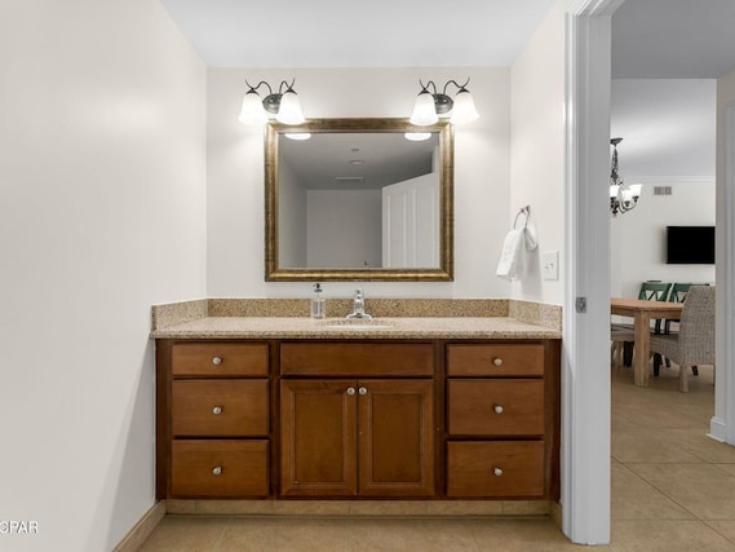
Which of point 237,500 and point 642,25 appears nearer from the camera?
point 237,500

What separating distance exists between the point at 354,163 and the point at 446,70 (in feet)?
2.29

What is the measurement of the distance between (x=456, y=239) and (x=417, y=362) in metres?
0.87

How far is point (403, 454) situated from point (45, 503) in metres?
1.25

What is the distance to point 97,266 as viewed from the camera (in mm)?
1519

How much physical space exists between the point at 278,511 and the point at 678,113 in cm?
433

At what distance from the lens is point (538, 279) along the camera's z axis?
2.21 meters

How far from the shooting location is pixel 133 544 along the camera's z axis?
5.74 ft

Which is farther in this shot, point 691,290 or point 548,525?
point 691,290

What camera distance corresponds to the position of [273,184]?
2552 millimetres

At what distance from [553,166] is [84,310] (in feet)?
6.05

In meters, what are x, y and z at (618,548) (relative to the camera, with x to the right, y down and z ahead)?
(0.95, 1.03, 1.81)

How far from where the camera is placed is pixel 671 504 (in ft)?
7.10

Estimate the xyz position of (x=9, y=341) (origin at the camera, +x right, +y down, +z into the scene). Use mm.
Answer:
(-871, 160, 1141)

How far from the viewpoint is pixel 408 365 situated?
198 centimetres

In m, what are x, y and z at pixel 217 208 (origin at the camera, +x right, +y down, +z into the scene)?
(-0.81, -0.36, 2.56)

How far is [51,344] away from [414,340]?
4.18ft

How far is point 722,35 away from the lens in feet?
8.33

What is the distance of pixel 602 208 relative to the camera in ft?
6.05

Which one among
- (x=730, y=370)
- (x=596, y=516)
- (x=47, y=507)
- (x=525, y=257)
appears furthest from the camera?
(x=730, y=370)

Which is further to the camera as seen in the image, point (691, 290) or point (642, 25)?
point (691, 290)

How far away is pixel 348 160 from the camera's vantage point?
256 cm

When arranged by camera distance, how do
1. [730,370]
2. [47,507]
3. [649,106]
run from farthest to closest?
[649,106] > [730,370] > [47,507]
